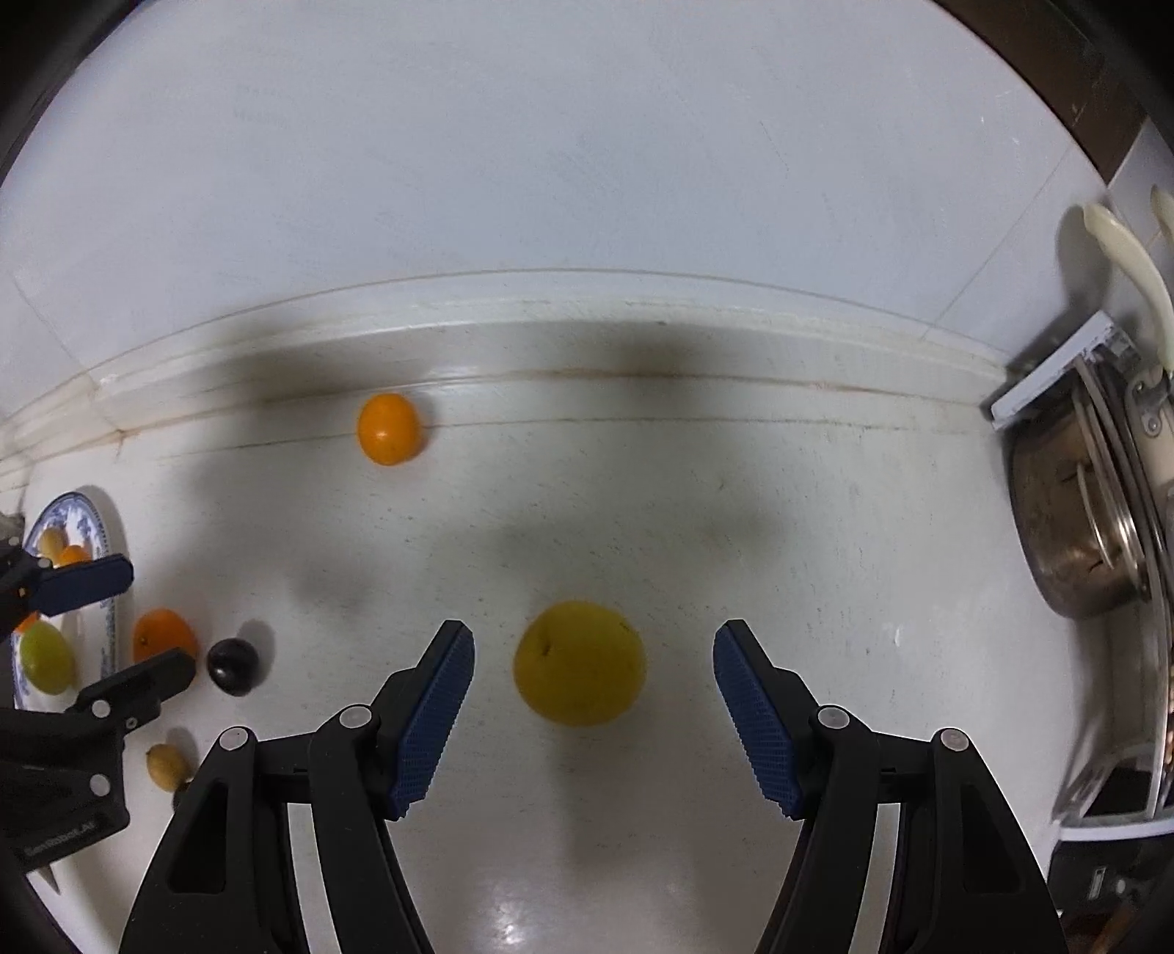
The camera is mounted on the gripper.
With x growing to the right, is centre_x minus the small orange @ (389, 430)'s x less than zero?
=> no
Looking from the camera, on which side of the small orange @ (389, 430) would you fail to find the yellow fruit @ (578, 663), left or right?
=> left
